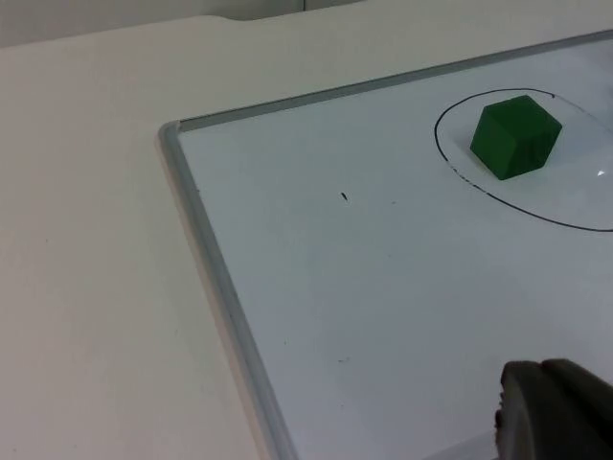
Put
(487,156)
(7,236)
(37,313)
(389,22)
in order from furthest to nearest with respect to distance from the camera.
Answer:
(389,22), (487,156), (7,236), (37,313)

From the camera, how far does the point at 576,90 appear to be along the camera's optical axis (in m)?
0.64

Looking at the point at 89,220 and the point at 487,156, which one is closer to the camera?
the point at 89,220

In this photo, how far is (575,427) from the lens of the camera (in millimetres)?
90

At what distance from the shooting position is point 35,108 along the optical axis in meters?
0.59

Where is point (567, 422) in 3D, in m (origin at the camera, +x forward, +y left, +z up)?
(0.091, -0.040, -0.028)

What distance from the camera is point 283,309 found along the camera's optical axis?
44.6 centimetres

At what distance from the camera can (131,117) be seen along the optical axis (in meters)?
0.59

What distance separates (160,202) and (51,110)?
0.577 ft

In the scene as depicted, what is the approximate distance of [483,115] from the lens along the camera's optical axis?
53.3cm

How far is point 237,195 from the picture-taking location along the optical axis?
52.3cm

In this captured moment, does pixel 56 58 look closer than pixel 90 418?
No

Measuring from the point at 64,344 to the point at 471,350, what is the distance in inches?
11.52

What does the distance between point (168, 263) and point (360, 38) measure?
380 mm

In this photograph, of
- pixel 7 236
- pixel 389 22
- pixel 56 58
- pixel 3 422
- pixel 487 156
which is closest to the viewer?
pixel 3 422

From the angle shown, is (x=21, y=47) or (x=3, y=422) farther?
(x=21, y=47)

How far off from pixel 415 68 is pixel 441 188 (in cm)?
19.0

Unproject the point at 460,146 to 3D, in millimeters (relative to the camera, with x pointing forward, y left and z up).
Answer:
(574, -145, 92)

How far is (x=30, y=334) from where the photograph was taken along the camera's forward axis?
16.77 inches

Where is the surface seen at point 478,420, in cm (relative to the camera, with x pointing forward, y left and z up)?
(39.5, -11.2, -12.0)

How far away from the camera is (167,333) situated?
0.43m

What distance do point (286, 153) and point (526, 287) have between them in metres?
0.24

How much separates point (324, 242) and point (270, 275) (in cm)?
5.5
